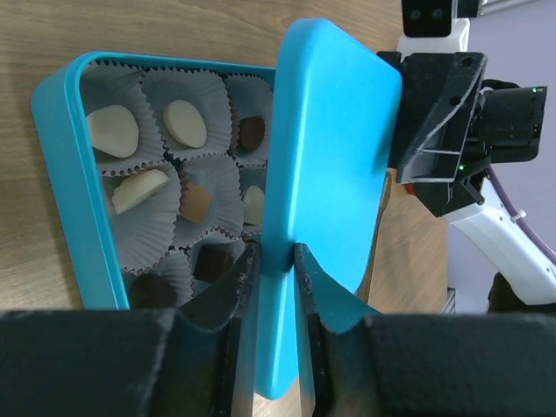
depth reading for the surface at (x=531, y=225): 83 cm.
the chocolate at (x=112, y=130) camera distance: 20 cm.
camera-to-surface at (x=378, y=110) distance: 21 cm.
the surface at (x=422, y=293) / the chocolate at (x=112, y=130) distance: 73 cm.
